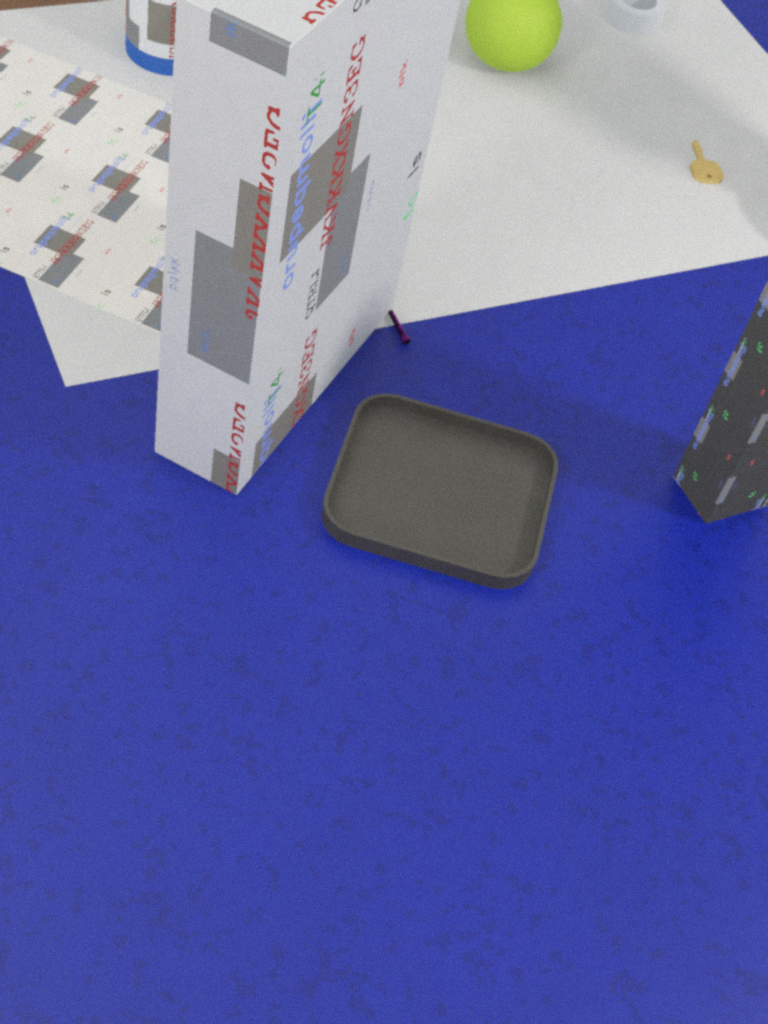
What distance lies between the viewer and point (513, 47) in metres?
1.110

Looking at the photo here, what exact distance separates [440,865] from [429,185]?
52.5 centimetres

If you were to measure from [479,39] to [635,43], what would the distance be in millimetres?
163

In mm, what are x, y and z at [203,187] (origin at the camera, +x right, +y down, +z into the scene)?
(-86, -154, 694)

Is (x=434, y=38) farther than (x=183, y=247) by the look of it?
Yes

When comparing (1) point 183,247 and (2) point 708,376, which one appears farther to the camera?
(2) point 708,376

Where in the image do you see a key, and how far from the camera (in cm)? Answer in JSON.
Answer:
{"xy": [705, 167], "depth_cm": 111.1}

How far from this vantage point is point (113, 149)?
40.26 inches

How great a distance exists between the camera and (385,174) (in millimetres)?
816

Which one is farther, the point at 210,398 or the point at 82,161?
the point at 82,161

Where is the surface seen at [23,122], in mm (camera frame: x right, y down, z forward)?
(-253, -274, 1026)

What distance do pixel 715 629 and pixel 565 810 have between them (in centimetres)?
15.7

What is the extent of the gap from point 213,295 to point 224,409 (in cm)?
7.9

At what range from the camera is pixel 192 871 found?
0.704 meters

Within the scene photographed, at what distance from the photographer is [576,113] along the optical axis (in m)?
1.134

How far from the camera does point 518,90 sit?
1.141 m

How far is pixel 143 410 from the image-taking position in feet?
2.884

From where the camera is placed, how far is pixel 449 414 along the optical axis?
0.902m

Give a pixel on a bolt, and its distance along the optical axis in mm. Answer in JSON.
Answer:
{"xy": [399, 328], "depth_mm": 950}
